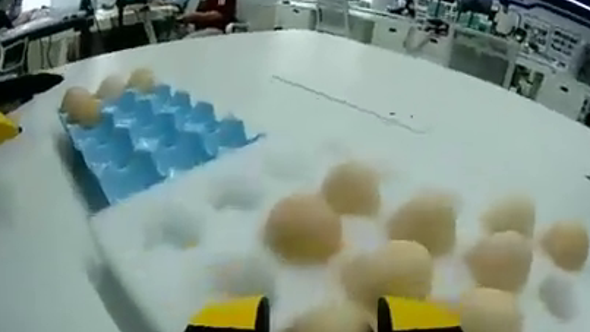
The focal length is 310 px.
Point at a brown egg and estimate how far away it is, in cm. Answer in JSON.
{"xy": [300, 228], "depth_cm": 15.2}
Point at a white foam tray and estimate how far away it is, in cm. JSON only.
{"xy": [183, 246], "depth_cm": 14.5}
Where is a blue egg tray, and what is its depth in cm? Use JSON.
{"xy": [135, 138], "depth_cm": 23.4}
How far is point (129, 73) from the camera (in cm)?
49.9
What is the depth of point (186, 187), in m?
0.18
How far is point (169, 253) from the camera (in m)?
0.14
